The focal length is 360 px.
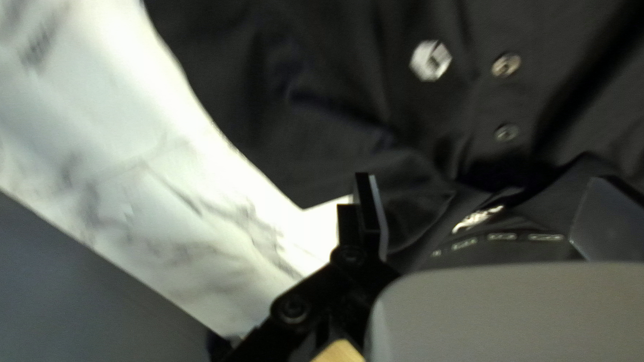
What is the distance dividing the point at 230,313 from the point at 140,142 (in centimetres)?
27.6

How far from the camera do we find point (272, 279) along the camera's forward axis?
0.401m

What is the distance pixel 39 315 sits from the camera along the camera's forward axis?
1.185 ft

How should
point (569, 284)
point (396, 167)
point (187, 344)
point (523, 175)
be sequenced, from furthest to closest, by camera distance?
1. point (187, 344)
2. point (523, 175)
3. point (396, 167)
4. point (569, 284)

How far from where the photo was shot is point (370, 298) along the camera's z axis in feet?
0.291

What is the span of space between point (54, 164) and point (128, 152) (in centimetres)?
7.5

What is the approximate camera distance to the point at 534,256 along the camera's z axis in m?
0.282

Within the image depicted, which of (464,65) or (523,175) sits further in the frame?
(523,175)

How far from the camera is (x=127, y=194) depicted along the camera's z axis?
12.85 inches

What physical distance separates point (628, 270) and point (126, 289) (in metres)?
0.495

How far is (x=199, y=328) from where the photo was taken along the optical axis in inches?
20.70

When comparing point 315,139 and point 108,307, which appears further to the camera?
point 108,307

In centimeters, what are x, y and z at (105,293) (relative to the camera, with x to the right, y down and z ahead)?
(-25.6, 12.1, 42.4)

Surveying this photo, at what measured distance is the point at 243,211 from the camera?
32.6 cm

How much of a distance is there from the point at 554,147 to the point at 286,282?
0.939ft

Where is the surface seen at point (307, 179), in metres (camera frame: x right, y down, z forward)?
(-0.011, -0.007, 0.251)

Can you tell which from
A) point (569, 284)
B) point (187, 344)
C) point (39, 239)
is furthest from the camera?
point (187, 344)

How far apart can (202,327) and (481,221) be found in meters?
0.428

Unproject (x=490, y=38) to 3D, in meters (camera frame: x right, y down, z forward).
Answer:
(0.091, -0.082, 0.196)

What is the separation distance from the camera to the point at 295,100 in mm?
196

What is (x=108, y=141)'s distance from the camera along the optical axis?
0.285m

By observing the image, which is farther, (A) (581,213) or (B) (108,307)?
(B) (108,307)

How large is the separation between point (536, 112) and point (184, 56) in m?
0.212
